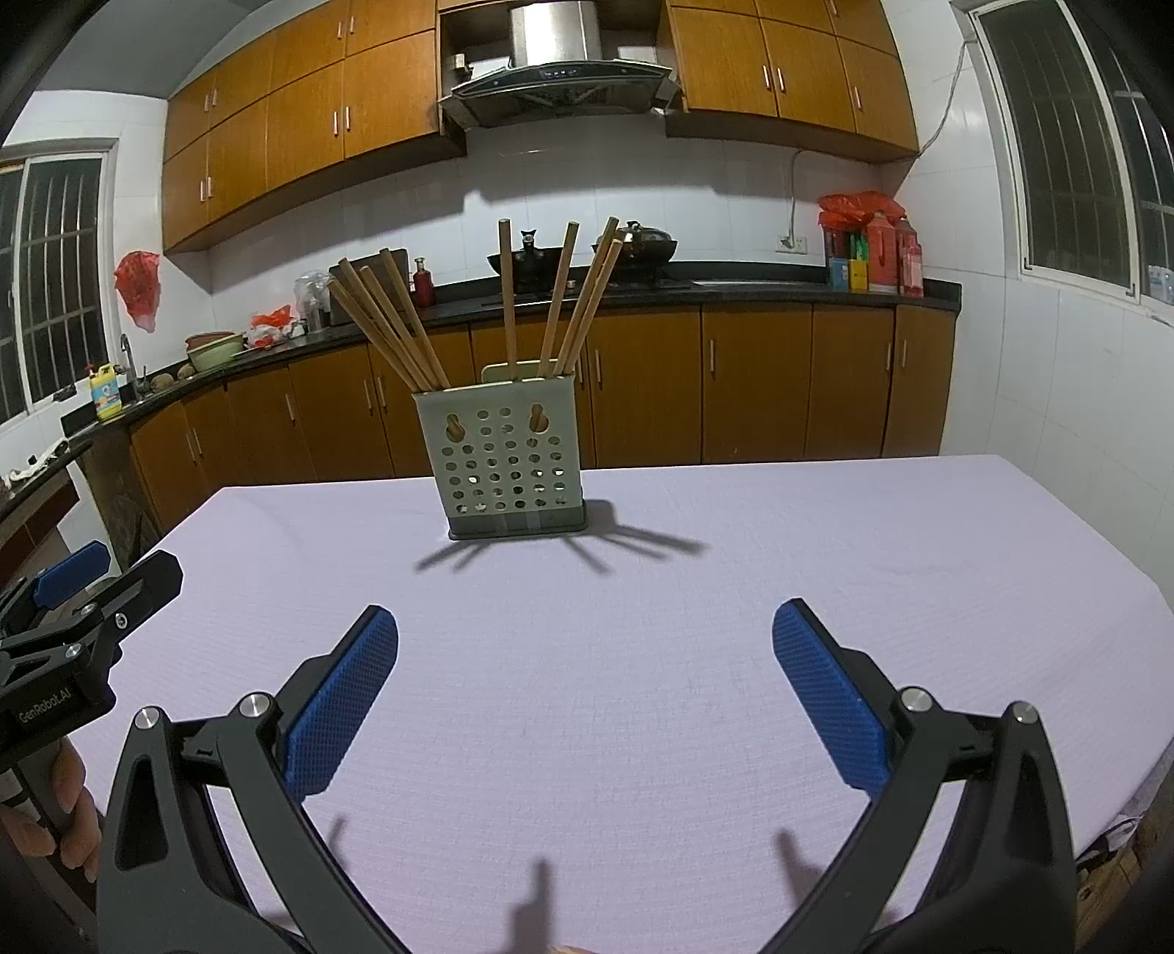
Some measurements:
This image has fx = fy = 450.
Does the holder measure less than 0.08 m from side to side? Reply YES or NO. NO
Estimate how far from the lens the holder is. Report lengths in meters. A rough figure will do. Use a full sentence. The holder is at a depth of 0.38 m.
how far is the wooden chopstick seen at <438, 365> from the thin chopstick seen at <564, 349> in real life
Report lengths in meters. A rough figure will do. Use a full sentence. In the real scene, the thin chopstick seen at <564, 349> and the wooden chopstick seen at <438, 365> are separated by 0.10 m, point to point.
